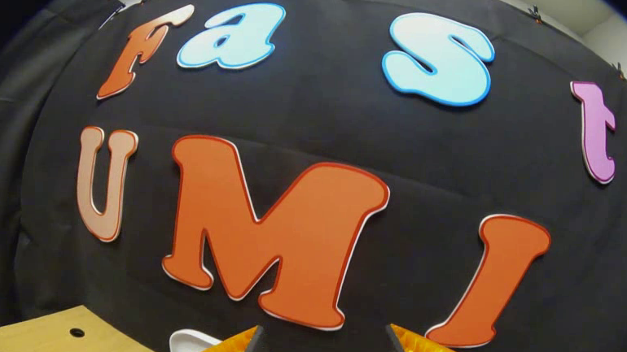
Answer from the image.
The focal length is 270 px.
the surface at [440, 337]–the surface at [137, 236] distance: 0.648 m
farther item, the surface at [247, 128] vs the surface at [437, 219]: the surface at [247, 128]
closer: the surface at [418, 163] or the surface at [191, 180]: the surface at [418, 163]
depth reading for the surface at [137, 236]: 0.457 m
